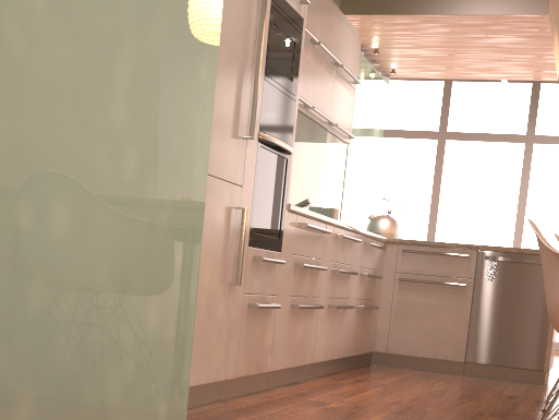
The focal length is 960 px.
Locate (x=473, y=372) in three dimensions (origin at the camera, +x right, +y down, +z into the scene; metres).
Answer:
(1.34, 1.11, 6.58)

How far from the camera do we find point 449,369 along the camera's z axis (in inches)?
261

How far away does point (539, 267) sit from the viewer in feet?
21.4

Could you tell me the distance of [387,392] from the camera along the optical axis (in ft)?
16.5

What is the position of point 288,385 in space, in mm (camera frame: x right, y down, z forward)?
(46, 893, 4872)

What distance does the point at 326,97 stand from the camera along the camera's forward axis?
6.31 m

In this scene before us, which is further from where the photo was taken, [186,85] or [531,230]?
[531,230]

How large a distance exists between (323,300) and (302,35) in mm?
1483

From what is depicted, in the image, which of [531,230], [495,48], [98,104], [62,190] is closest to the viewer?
[62,190]

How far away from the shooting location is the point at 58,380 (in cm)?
107

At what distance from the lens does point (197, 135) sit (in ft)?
4.65

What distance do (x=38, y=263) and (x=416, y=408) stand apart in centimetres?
362

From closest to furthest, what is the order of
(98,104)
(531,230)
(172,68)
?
(98,104)
(172,68)
(531,230)

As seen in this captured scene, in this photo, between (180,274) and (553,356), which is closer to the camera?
(180,274)

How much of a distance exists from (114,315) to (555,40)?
7806mm

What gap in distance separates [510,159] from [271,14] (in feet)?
26.1

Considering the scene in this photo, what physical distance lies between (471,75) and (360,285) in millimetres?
3947

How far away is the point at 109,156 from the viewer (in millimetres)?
1169

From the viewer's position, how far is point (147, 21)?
125 cm

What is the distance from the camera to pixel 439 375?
21.0 ft

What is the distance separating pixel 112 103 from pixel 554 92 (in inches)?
435

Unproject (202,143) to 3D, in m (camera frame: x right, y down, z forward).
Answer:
(-0.11, -0.09, 1.43)

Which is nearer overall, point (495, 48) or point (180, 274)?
point (180, 274)
